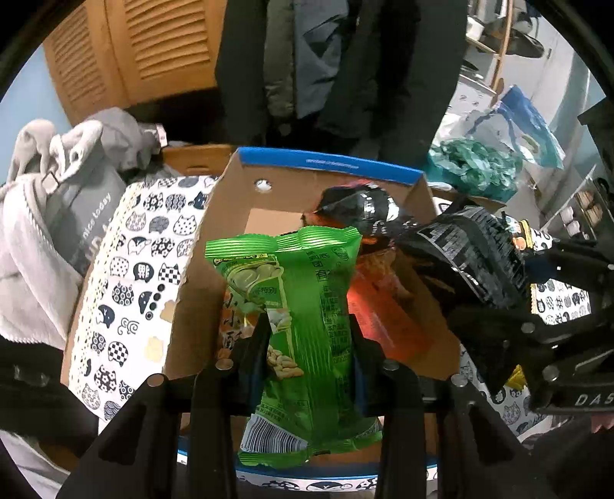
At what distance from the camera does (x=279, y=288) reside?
10.1 cm

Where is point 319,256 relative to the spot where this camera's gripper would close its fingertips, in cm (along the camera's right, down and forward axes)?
(0.7, -3.6, -2.4)

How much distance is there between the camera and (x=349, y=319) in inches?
4.30

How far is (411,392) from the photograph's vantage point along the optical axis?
6.1cm

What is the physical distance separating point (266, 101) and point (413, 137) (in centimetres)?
32.5

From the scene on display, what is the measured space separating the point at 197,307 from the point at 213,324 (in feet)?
0.12

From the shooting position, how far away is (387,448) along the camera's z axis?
0.141ft

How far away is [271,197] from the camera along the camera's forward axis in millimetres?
304

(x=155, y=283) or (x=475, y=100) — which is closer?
(x=155, y=283)

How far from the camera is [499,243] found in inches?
4.01

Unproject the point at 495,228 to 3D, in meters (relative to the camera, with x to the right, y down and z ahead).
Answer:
(0.113, -0.018, 0.106)

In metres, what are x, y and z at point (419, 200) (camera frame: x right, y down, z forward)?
(0.135, -0.069, 0.251)

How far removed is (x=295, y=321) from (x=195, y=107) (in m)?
0.80

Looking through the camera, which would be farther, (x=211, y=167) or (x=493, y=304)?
(x=211, y=167)

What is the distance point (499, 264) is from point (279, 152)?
0.23m

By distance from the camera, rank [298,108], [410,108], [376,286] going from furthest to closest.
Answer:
[298,108], [410,108], [376,286]

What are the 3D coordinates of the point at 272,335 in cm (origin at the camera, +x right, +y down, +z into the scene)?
(-1.4, 3.2, 9.4)

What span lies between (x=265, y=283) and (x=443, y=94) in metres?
0.49

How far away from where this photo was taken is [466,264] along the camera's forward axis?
0.09 metres

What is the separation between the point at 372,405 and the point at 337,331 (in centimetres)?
3.7

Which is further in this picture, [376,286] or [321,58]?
[321,58]

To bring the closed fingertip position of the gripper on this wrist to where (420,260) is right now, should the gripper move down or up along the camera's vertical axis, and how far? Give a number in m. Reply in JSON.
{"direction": "up", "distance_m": 0.034}

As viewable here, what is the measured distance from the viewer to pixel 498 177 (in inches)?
15.82

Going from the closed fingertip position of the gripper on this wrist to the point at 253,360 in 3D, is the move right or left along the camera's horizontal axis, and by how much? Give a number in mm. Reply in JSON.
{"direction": "left", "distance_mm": 20}

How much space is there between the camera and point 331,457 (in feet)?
0.53

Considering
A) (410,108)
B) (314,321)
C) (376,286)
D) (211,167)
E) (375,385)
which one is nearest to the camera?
(375,385)

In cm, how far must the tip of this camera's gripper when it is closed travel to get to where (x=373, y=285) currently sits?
12.8
